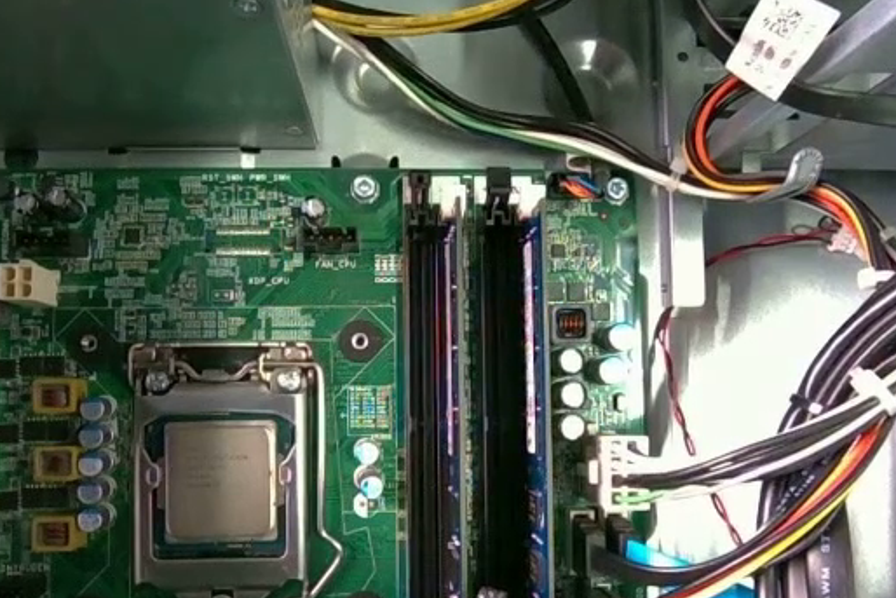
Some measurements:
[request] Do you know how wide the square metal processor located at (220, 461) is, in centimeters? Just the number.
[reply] 3.0
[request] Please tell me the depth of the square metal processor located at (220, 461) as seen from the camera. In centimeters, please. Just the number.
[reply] 18.6
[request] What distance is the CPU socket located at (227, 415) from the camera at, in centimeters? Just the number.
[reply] 18.8
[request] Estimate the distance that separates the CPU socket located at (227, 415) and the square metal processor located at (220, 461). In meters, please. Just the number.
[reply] 0.012
